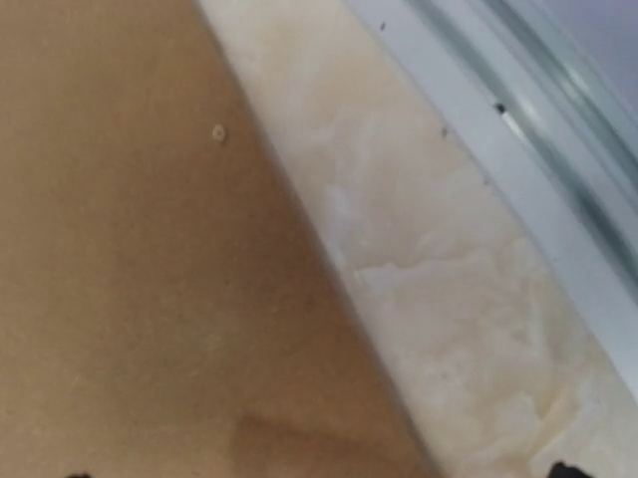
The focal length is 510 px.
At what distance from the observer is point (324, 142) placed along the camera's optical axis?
145mm

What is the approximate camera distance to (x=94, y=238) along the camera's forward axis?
0.15 m

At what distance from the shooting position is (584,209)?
0.13 meters

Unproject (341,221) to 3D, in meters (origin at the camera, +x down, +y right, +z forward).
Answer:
(-0.005, 0.008, 0.141)

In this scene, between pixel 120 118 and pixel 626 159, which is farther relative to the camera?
pixel 120 118

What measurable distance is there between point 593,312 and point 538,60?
0.08 m

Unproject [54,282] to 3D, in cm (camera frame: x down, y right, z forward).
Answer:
(1.4, -8.3, 15.1)

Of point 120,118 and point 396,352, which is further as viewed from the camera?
point 120,118

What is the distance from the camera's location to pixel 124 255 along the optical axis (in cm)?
14.9

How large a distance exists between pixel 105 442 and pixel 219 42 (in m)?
0.13

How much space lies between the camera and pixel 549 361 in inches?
5.04

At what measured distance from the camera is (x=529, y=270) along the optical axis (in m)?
0.13

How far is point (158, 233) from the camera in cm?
14.8

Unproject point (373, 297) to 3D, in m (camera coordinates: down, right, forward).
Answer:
(0.016, 0.016, 0.137)

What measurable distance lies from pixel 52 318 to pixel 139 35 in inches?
3.83

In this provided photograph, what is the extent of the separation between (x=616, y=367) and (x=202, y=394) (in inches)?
4.58

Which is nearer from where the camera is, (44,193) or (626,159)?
(626,159)

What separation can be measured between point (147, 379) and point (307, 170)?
0.253 feet

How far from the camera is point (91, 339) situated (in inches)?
5.77

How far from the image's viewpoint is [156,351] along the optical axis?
143mm

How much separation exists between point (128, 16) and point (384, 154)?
0.10m
